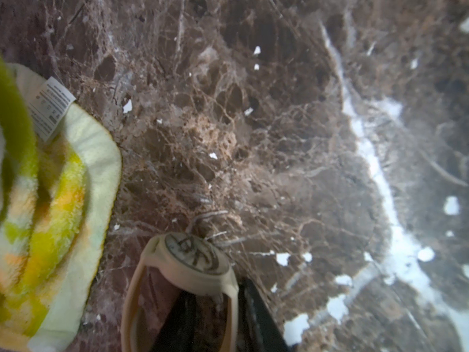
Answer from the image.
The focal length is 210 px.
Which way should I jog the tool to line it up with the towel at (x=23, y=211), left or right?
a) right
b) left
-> b)
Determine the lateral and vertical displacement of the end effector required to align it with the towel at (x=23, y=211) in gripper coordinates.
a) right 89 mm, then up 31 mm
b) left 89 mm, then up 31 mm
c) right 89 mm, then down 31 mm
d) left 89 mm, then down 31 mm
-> b)
